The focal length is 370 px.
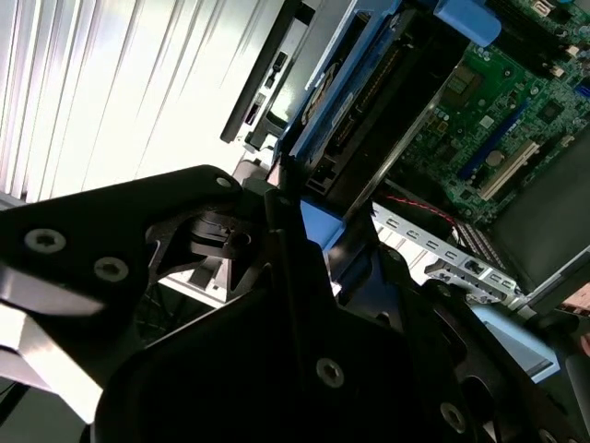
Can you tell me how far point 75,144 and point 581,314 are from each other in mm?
795

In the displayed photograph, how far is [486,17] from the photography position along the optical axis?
0.109 metres

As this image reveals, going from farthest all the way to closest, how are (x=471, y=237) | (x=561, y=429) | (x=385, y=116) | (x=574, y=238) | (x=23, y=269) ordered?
(x=471, y=237), (x=574, y=238), (x=385, y=116), (x=561, y=429), (x=23, y=269)

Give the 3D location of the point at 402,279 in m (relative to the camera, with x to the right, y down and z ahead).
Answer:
(0.034, 0.019, 0.114)

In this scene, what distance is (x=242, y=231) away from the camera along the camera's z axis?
10.9 cm

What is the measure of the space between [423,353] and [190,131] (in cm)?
44.4

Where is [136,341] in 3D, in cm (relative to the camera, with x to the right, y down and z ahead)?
(-2.9, 2.3, 6.8)

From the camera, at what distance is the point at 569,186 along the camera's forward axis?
1.303 ft

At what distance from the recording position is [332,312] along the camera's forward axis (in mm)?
81

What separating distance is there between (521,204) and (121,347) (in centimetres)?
50.1

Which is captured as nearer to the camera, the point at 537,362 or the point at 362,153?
the point at 362,153

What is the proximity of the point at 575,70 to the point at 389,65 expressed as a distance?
39.8 cm

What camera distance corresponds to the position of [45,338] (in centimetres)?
6.2

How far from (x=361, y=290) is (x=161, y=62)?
1.354 ft

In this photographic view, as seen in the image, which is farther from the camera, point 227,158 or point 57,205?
point 227,158

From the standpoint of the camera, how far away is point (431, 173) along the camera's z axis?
1.508 ft

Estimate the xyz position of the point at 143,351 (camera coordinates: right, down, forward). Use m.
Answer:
(-0.026, 0.023, 0.063)

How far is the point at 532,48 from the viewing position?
1.243 feet

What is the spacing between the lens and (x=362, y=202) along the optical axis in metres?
0.138

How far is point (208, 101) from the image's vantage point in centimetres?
44.9

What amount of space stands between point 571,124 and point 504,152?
75 millimetres

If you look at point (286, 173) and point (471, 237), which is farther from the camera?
point (471, 237)

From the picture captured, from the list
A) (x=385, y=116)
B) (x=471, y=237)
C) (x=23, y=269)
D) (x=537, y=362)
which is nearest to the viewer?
(x=23, y=269)
